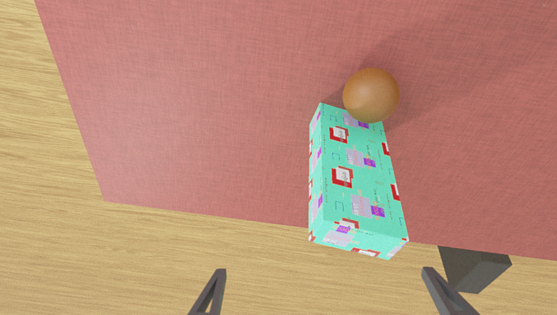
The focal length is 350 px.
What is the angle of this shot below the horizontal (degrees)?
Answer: 46
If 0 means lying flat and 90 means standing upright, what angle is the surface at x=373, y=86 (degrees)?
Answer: 51
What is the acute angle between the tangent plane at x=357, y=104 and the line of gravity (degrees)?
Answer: 54
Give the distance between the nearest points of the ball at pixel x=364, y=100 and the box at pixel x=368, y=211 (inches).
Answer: 0.6
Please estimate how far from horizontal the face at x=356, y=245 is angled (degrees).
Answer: 0
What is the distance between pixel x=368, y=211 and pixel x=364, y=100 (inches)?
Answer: 4.2
